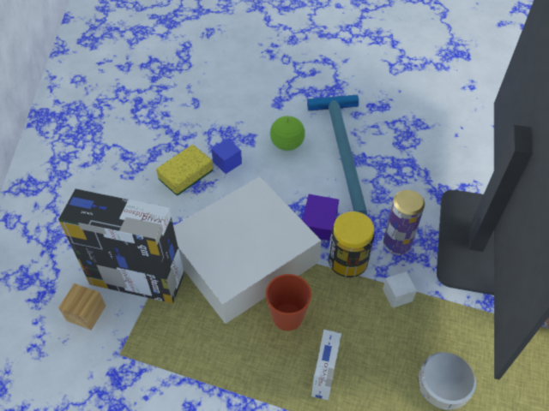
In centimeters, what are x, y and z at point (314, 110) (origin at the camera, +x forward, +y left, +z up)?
(135.6, -8.7, 20.8)

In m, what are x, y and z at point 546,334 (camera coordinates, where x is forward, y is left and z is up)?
(1.050, -0.458, -0.217)

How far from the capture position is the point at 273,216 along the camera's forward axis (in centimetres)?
110.7

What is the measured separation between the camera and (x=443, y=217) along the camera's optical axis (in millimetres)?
1183

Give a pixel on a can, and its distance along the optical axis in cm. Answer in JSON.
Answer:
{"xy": [403, 222], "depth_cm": 105.8}

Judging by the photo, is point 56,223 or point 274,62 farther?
point 274,62

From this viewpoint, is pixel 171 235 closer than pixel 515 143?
No

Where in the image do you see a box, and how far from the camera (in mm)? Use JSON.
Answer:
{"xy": [244, 247], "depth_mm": 1069}

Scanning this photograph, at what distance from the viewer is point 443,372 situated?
0.974 m

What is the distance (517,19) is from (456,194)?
2.018 ft

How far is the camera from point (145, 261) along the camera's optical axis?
985 mm

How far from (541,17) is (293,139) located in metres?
0.492

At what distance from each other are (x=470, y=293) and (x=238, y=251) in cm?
41.5

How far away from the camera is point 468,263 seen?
1122mm

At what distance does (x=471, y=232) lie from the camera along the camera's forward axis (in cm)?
114.5

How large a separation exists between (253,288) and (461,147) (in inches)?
22.15

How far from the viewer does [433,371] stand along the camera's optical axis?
38.41 inches

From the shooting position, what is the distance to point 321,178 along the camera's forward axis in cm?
125.2

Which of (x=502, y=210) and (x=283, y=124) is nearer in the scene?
(x=502, y=210)
